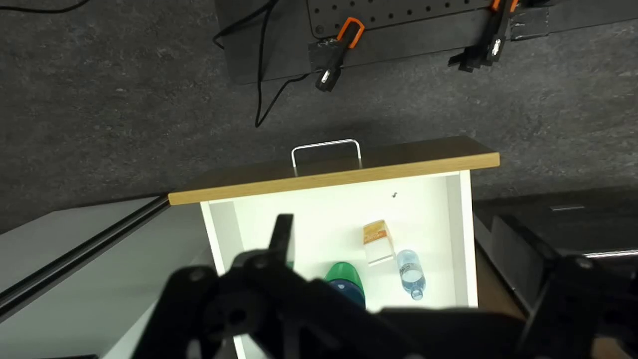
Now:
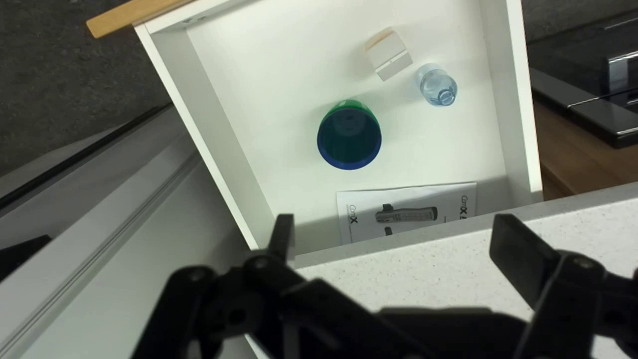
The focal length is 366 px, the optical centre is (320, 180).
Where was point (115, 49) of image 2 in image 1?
[143, 134]
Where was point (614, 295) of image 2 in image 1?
on the gripper
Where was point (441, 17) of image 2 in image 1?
[421, 221]
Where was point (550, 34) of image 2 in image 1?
[513, 196]
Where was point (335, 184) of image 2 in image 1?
hidden
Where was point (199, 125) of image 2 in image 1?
hidden
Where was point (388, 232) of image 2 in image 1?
out of view
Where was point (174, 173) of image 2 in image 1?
hidden
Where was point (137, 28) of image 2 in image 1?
[202, 202]
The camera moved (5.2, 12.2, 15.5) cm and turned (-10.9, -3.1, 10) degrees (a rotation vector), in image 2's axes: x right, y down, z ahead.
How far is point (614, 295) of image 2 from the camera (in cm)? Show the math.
In image 1: it moves with the camera, so can't triangulate
Estimated depth ≈ 11.0 cm
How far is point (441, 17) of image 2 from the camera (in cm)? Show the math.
In image 1: (421, 221)
Lens distortion: small
Corrected for the turn = (421, 221) rotated by (10.9, 3.1, -10) degrees = (442, 131)
Disparity in y = 131 − 17 = 114 px
Pixels from centre = 131 − 180 = -49 px
Depth = (focal length × move down − pixels from centre × move ahead) / disparity = (366 × 12.2 − (-49) × 15.5) / 114 = (4465.2 − (-759.5)) / 114 = 5224.7 / 114 = 45.8 cm
